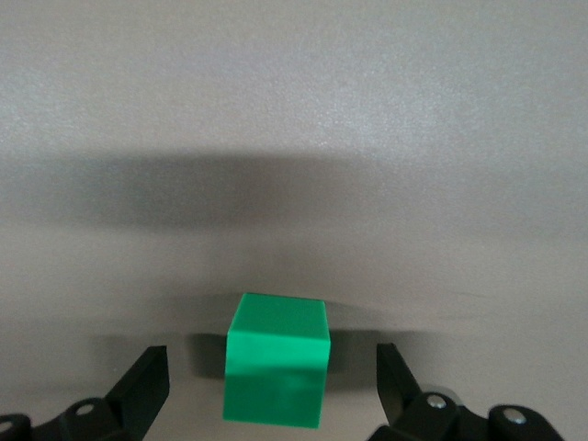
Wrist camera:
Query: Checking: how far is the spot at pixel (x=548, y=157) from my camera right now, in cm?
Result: Maybe 13.6 centimetres.
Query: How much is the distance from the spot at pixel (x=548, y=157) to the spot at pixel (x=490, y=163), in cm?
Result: About 2.3 centimetres.
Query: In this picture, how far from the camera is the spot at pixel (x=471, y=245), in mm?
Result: I'd estimate 144 millimetres.
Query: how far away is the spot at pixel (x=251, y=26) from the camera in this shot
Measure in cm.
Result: 12.8 centimetres or so.
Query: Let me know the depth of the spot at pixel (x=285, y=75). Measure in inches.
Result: The depth is 5.2 inches.
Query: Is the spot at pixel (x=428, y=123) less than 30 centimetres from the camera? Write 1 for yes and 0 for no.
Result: 1
